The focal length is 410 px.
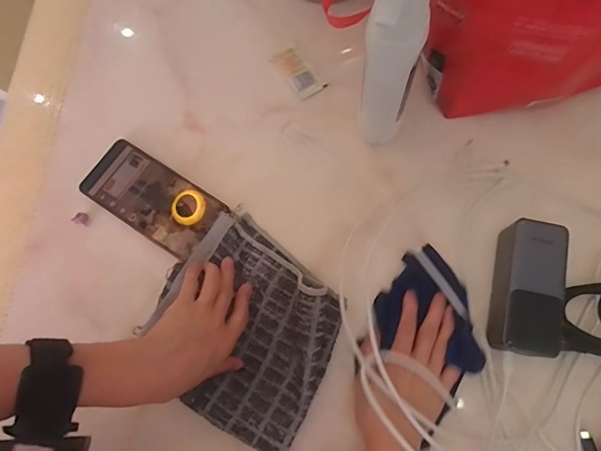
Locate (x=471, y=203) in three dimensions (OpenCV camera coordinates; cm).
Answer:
(19.2, -2.5, 44.4)

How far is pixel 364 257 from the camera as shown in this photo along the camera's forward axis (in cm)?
43.9

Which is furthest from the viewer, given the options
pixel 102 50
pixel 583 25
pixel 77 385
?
pixel 102 50

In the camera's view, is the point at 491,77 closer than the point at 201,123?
Yes

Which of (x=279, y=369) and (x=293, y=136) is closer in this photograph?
(x=279, y=369)

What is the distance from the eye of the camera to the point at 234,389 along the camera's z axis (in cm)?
40.6

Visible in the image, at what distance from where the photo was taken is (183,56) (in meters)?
0.541

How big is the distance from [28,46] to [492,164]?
23.56 inches

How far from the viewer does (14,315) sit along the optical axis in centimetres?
46.9

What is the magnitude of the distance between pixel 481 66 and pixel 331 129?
17.3 cm

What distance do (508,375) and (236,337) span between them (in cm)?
26.6

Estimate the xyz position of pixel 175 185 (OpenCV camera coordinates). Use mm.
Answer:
(-143, -46, 481)

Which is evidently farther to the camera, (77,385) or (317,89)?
(317,89)

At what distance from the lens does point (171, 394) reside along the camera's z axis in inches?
13.34

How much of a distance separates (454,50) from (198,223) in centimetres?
32.6

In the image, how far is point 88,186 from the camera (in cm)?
49.4

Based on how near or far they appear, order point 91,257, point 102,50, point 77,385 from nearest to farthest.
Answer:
point 77,385, point 91,257, point 102,50

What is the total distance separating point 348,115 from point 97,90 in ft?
1.034

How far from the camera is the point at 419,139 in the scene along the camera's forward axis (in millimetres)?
474

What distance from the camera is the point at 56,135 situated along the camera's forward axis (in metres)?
0.518

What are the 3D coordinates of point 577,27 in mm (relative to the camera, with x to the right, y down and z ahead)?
(233, -166, 332)

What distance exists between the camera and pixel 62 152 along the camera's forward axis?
510 millimetres

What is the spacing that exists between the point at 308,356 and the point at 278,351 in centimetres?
4.4
